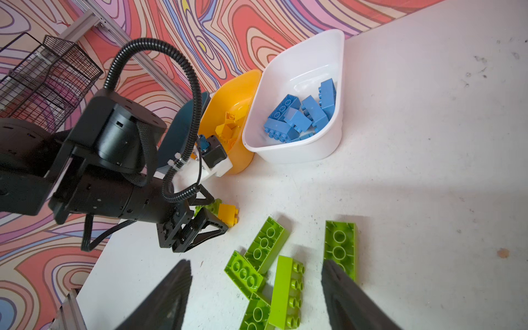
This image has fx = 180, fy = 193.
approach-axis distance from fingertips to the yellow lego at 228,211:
19.3 cm
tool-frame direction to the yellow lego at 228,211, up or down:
down
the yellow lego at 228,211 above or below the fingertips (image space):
above
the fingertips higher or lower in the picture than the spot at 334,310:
higher
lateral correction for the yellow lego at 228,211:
left
